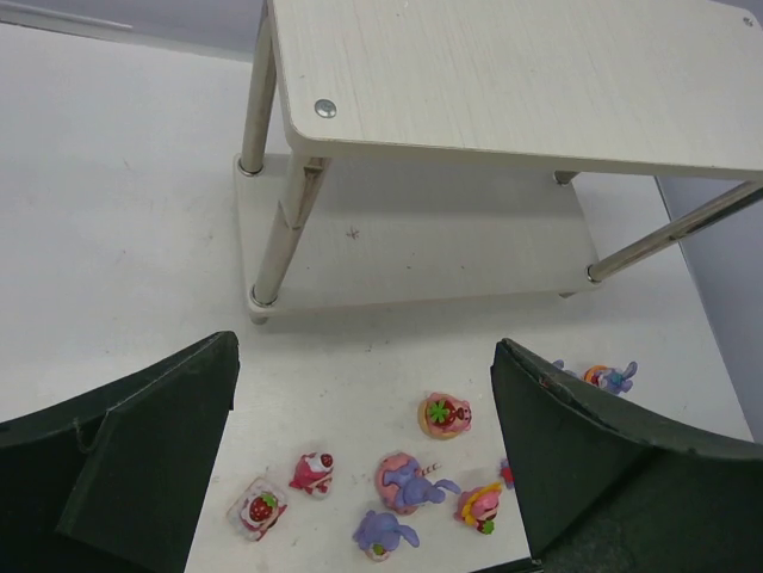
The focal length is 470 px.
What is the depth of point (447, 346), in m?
0.618
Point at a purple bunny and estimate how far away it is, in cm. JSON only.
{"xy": [377, 536], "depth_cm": 45.9}
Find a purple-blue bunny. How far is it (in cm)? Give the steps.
Location: (417, 490)
Endpoints: (410, 461), (428, 500)
Apparent size = sqrt((428 - 410)^2 + (500 - 461)^2) = 43 px
Real size ≈ 4.7 cm
Distance = focal length * real size / apparent size = 470 * 4.7 / 43 = 51.4 cm
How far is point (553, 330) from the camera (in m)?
0.686
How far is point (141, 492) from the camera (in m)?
0.091
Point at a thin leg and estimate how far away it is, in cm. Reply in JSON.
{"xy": [305, 172], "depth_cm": 28.3}
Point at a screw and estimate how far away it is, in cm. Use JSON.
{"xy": [324, 106], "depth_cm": 24.9}
